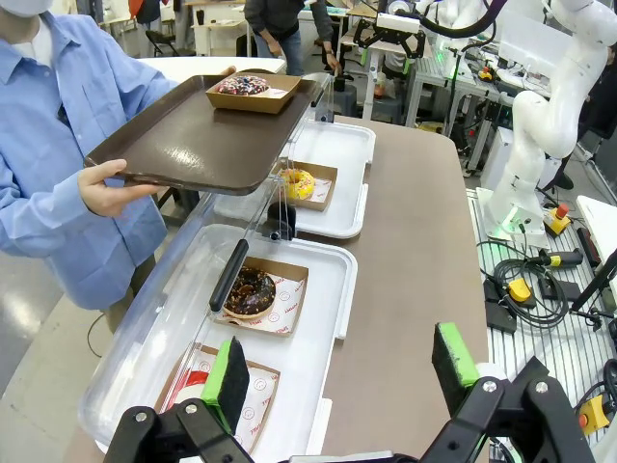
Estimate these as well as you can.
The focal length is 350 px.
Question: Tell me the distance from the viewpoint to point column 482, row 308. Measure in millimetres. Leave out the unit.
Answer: 649

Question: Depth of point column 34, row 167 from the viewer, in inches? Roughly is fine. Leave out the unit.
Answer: 17

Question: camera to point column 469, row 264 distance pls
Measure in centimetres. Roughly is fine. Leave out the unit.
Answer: 74

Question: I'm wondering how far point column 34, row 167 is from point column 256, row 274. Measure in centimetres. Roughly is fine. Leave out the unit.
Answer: 43

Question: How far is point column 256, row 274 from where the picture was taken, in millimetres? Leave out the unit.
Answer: 619

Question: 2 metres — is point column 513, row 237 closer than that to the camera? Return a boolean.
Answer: true

